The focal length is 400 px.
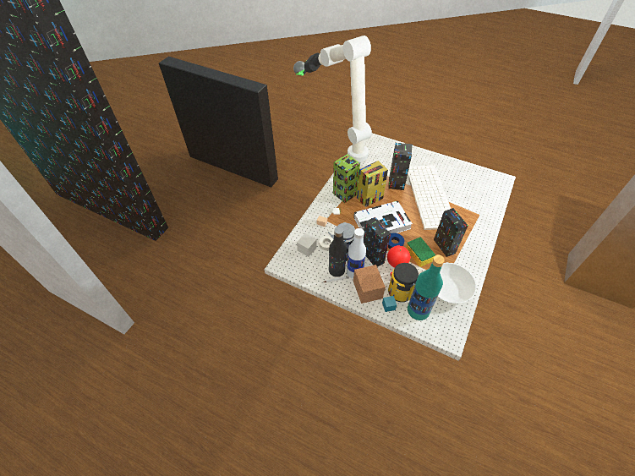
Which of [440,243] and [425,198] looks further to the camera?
[425,198]

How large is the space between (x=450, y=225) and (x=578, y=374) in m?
1.25

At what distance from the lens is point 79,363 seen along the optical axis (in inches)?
80.16

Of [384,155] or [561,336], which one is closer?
[384,155]

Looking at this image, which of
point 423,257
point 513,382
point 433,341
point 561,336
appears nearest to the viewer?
point 433,341

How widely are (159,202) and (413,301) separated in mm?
2063

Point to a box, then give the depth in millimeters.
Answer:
(369,284), 1318 millimeters

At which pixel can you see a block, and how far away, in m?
[389,303], 1.320 m

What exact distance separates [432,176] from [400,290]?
0.65 m

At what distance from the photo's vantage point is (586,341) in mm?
2074

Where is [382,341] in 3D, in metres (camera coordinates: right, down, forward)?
(0.344, 0.546, 2.087)

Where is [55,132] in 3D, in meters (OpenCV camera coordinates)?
(-1.359, -0.550, 2.064)

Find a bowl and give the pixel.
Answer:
(457, 284)

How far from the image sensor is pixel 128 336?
6.968 ft

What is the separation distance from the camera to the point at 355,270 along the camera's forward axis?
1353 mm

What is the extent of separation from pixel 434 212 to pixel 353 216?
0.32m

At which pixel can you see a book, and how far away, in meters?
[386,216], 1.560 meters

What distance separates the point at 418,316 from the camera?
4.276 feet

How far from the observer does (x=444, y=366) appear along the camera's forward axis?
200.3 centimetres

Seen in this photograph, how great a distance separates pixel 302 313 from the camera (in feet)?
7.20

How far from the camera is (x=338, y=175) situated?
1.57 meters
